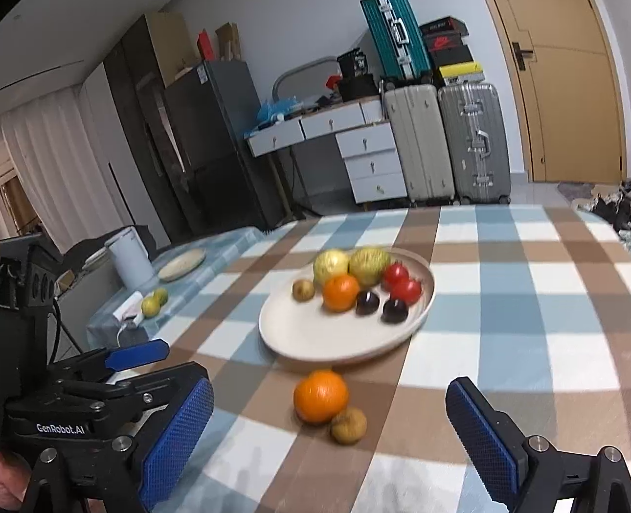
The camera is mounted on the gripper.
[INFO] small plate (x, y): <182, 263>
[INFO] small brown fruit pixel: <349, 425>
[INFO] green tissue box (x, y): not in frame
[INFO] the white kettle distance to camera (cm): 102.7
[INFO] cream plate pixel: <316, 338>
